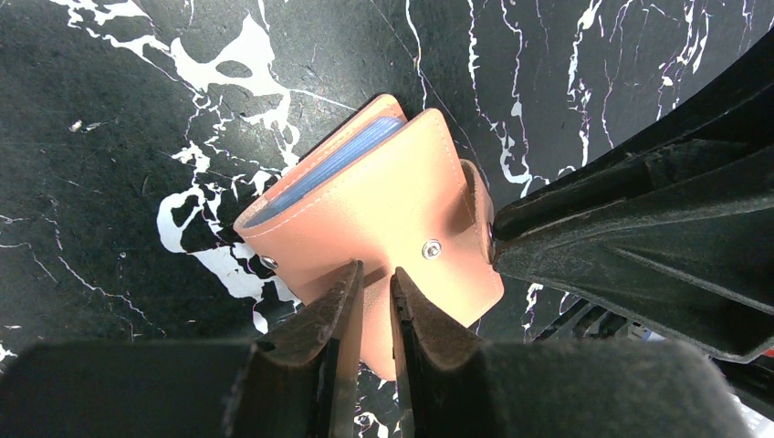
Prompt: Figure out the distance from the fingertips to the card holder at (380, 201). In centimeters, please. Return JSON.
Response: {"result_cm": 3}

